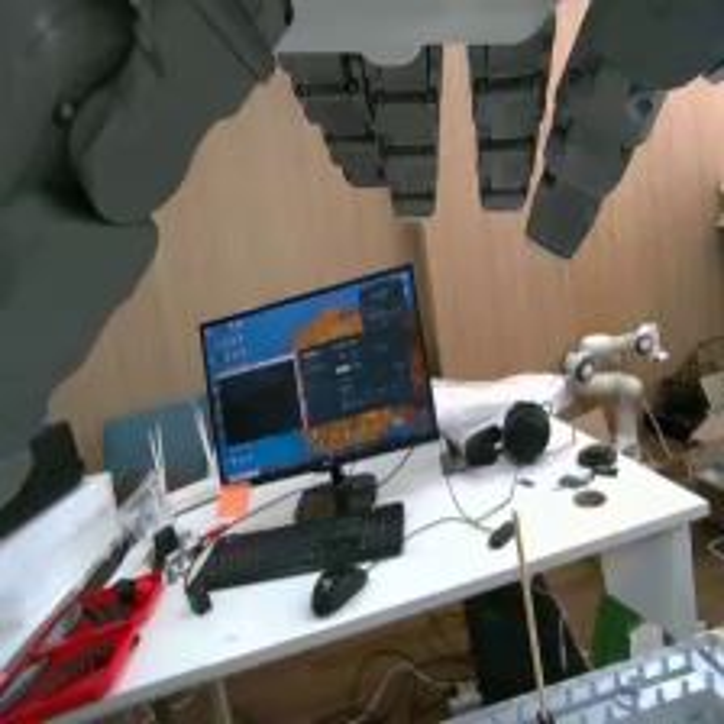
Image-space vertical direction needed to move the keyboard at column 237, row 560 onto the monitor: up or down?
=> Up
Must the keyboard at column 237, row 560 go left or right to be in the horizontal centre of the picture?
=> Right
